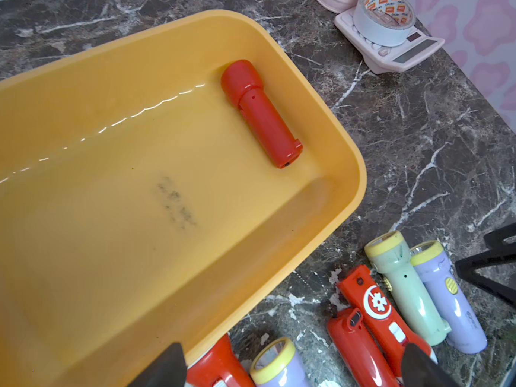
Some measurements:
the labelled red flashlight at [242, 83] aperture needed - 3.6 centimetres
the labelled red flashlight at [242, 83] camera range - 28.8 centimetres
length (the labelled red flashlight at [242, 83]) - 12.8 centimetres
lens-to-lilac flashlight at [430, 262] distance - 28.1 centimetres
